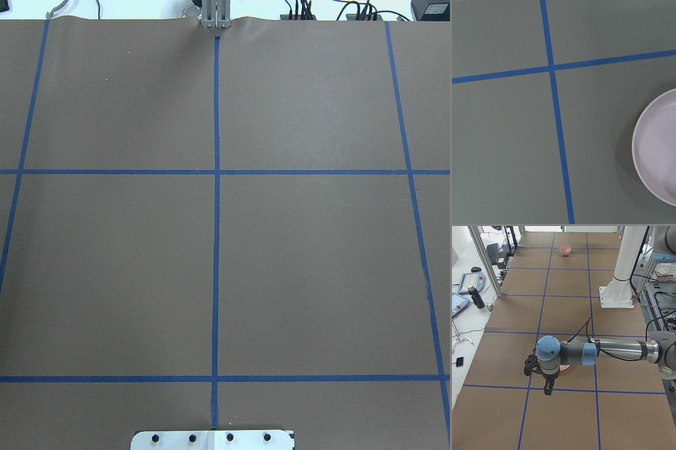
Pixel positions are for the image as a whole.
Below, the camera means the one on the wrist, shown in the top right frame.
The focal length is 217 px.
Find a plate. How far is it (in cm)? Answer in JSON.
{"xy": [658, 150], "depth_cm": 37.5}
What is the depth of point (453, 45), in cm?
38.7
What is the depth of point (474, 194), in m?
0.39
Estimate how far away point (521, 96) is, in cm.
38.5
